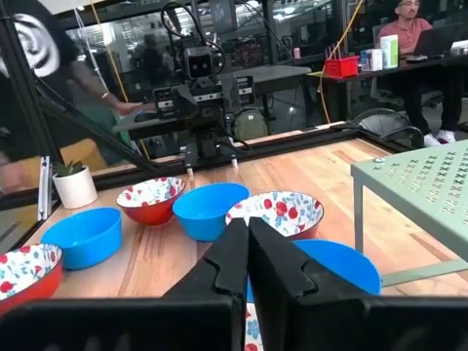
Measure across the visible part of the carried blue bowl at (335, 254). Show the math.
Actual span ≈ 7.9 cm
Edge pixels: (312, 239), (380, 284)
Span in pixels = sqrt((380 - 312)^2 + (284 - 239)^2) = 82 px
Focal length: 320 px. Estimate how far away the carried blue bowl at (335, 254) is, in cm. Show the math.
Depth = focal length * actual span / span in pixels = 320 * 7.9 / 82 = 30.8 cm
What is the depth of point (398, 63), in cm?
250.0
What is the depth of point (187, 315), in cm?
3.5
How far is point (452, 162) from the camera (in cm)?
23.9
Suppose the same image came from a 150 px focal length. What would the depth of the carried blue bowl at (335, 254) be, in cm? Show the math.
Depth = focal length * actual span / span in pixels = 150 * 7.9 / 82 = 14.5 cm
